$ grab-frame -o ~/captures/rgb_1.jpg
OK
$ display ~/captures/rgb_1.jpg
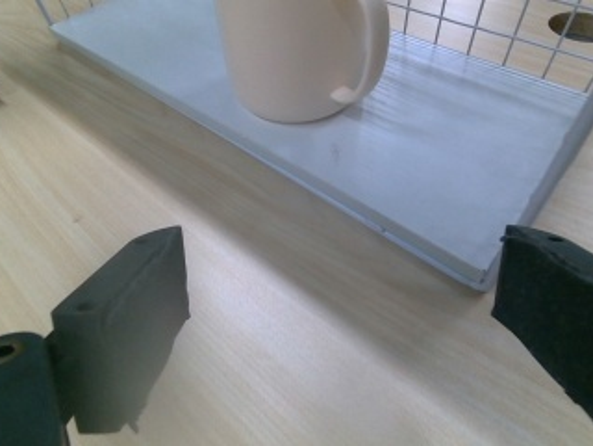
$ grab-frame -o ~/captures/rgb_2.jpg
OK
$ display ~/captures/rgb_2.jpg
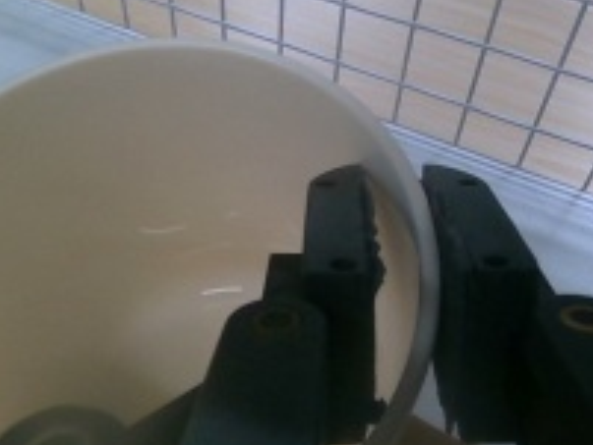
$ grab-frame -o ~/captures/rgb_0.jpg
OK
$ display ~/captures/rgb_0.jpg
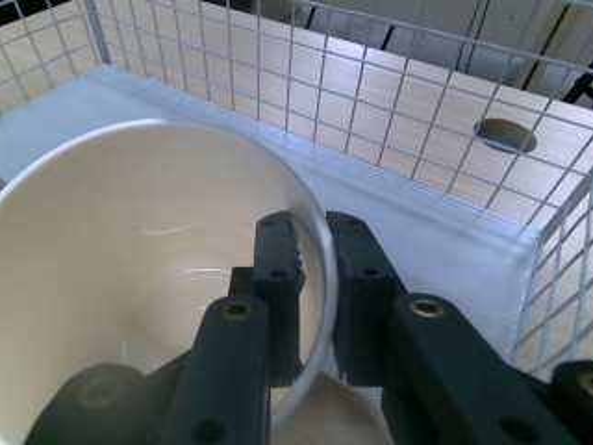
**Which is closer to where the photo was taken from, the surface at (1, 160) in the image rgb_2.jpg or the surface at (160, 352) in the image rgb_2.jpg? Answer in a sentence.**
Of the surface at (1, 160) in the image rgb_2.jpg and the surface at (160, 352) in the image rgb_2.jpg, the lower depth value goes to the surface at (1, 160) in the image rgb_2.jpg.

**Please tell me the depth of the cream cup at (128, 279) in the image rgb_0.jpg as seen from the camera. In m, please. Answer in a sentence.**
The cream cup at (128, 279) in the image rgb_0.jpg appears at a camera distance of 0.173 m.

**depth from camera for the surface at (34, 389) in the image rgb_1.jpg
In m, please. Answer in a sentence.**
The depth of the surface at (34, 389) in the image rgb_1.jpg is 0.053 m.

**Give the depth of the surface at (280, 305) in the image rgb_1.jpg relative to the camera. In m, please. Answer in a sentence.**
The depth of the surface at (280, 305) in the image rgb_1.jpg is 0.185 m.

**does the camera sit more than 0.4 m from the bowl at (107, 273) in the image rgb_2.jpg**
No

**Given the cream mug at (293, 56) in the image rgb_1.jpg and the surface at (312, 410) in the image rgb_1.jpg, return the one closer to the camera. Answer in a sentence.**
Measured from the camera, the closer of the cream mug at (293, 56) in the image rgb_1.jpg and the surface at (312, 410) in the image rgb_1.jpg is the surface at (312, 410) in the image rgb_1.jpg.

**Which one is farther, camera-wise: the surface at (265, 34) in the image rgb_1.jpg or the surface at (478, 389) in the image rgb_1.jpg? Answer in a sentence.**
Between the surface at (265, 34) in the image rgb_1.jpg and the surface at (478, 389) in the image rgb_1.jpg, the one lying at greater depth is the surface at (265, 34) in the image rgb_1.jpg.

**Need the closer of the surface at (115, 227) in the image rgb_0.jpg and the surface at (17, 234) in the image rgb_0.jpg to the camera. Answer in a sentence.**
When the surface at (115, 227) in the image rgb_0.jpg and the surface at (17, 234) in the image rgb_0.jpg are compared by distance to the camera, the closer is the surface at (17, 234) in the image rgb_0.jpg.

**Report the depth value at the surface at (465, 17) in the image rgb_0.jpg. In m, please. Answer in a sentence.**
The camera is separated from the surface at (465, 17) in the image rgb_0.jpg by 1.487 m.

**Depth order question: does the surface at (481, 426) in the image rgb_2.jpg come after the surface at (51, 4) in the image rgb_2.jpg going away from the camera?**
No

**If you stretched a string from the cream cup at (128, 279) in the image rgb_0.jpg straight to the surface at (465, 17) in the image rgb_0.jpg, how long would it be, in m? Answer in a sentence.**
A straight line from the cream cup at (128, 279) in the image rgb_0.jpg to the surface at (465, 17) in the image rgb_0.jpg would be 1.668 m long.

